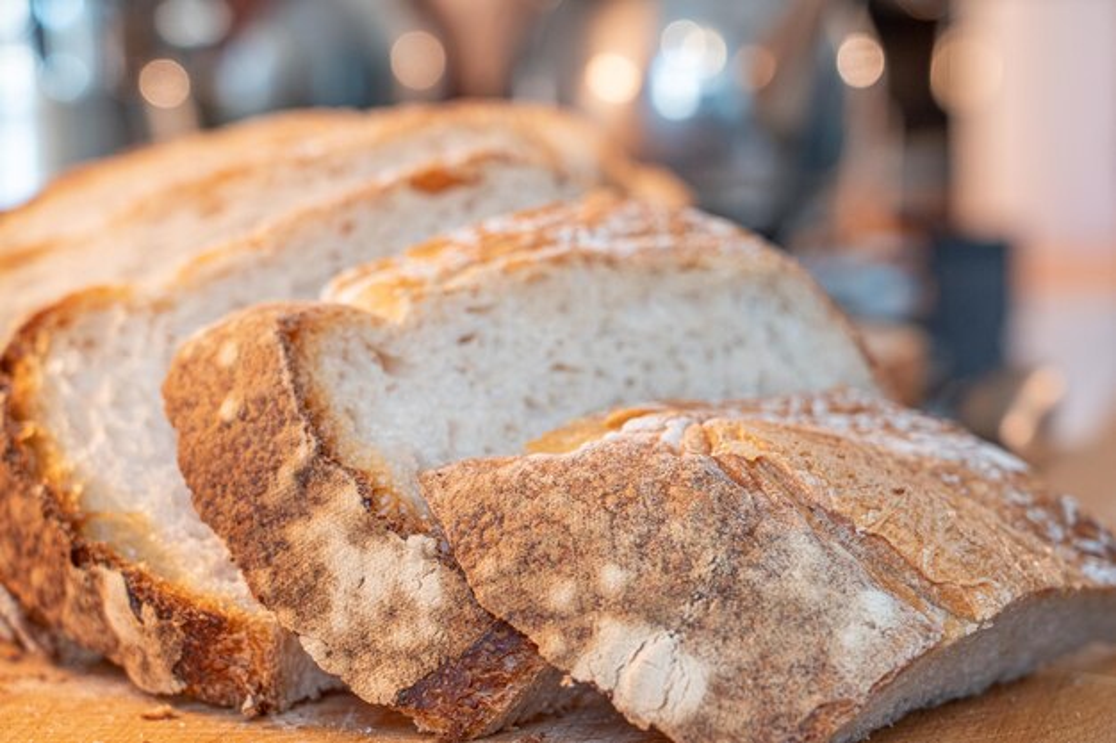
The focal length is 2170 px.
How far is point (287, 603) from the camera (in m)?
0.379
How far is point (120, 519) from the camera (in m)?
0.418
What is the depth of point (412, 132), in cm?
53.3
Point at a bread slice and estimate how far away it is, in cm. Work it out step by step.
Pixel: (464, 392)
Opposite edges: (234, 558), (758, 243)
Span in pixels = √((758 - 234)² + (558 - 243)²) = 611 px
Actual span ≈ 11.5 cm
Distance = focal length × actual span / span in pixels = 2170 × 11.5 / 611 = 40.8 cm
